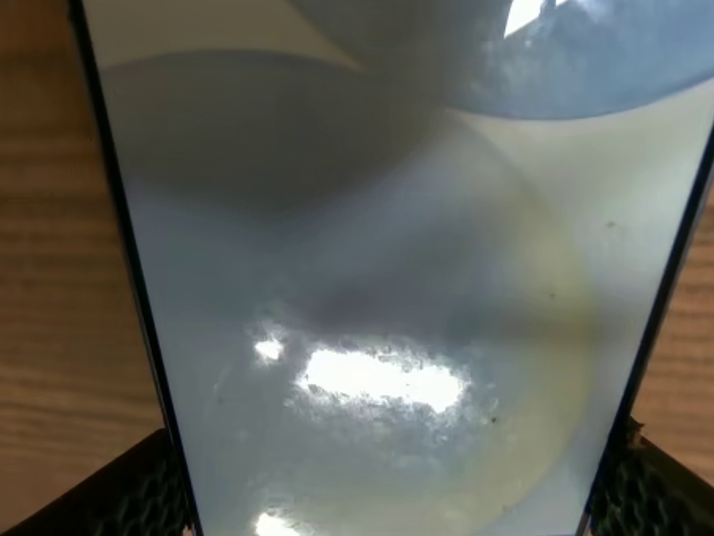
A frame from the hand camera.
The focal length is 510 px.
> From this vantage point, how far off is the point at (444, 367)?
72 millimeters.
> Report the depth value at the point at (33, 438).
153 millimeters.
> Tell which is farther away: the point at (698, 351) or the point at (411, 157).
The point at (698, 351).
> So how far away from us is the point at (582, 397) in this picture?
75 millimeters.
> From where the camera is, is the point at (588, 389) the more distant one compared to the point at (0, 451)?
Nope.
